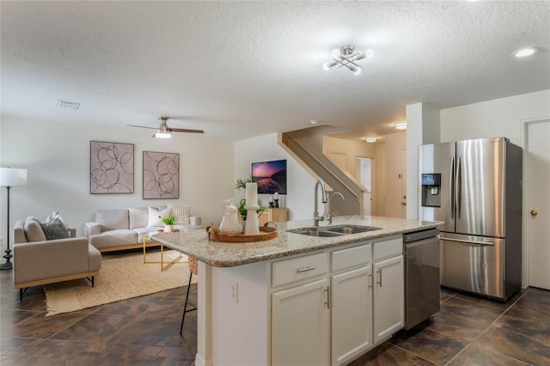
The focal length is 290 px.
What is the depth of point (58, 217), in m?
4.547
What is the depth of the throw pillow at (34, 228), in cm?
355.3
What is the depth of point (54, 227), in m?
3.924
